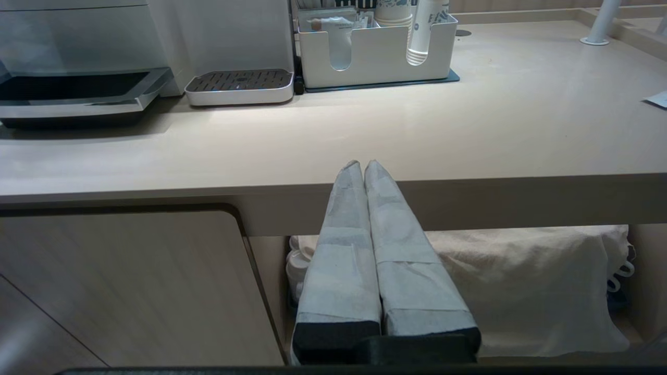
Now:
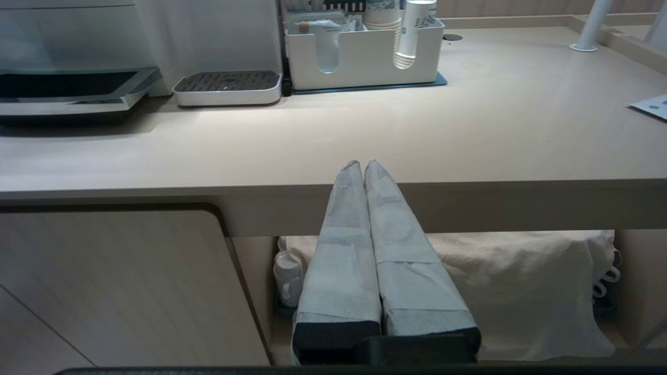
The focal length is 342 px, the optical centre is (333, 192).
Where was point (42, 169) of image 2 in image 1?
[59, 171]
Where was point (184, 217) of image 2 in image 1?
[203, 218]
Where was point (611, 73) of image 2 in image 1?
[625, 67]
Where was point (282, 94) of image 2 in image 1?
[295, 92]
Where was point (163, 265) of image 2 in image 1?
[180, 266]
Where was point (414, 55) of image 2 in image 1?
[426, 51]
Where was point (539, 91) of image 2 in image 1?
[553, 86]
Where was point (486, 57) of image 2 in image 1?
[497, 52]
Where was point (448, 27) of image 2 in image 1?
[459, 23]
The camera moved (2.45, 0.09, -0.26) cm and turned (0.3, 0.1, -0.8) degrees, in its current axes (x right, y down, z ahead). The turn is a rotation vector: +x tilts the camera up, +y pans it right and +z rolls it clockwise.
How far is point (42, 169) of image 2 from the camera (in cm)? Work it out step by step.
Same point in image 1: (59, 171)
Lens distortion: small
With the camera's turn undone = (59, 171) rotated by (-0.3, -0.1, 0.8) degrees = (58, 169)
Shift in x = 58 - 42 = 16 px
Pixels from centre = 58 - 333 = -275 px
Depth = (focal length × move right - pixels from centre × move ahead) / shift = (342 × 2.45 - (-275) × (-0.26)) / 16 = (837.9 - 71.5) / 16 = 766.4 / 16 = 47.9 cm
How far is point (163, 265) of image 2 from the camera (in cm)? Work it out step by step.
Same point in image 1: (180, 266)
Lens distortion: small
With the camera's turn undone = (180, 266) rotated by (-0.3, -0.1, 0.8) degrees = (178, 266)
Shift in x = 178 - 163 = 15 px
Pixels from centre = 178 - 333 = -155 px
Depth = (focal length × move right - pixels from centre × move ahead) / shift = (342 × 2.45 - (-155) × (-0.26)) / 15 = (837.9 - 40.3) / 15 = 797.6 / 15 = 53.2 cm
